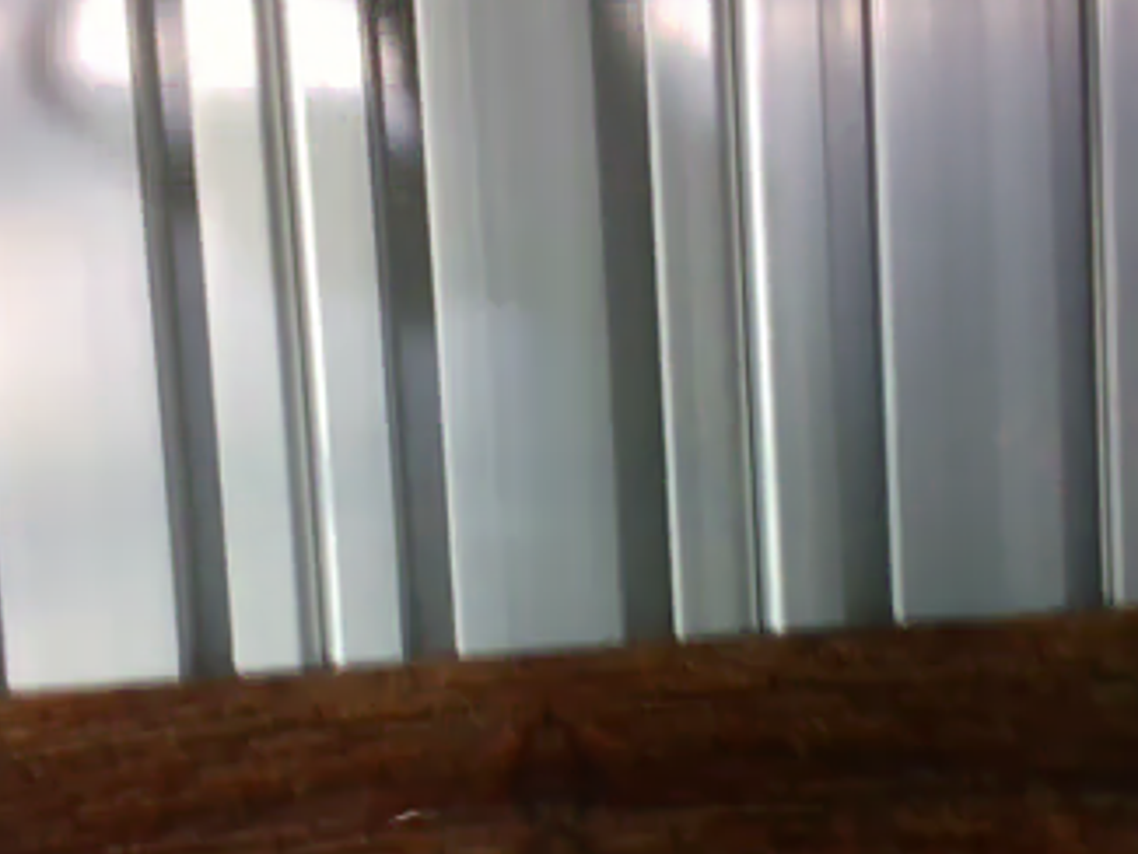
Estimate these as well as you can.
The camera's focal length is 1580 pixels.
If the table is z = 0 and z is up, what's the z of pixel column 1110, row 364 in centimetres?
Its height is 0.0 centimeters.
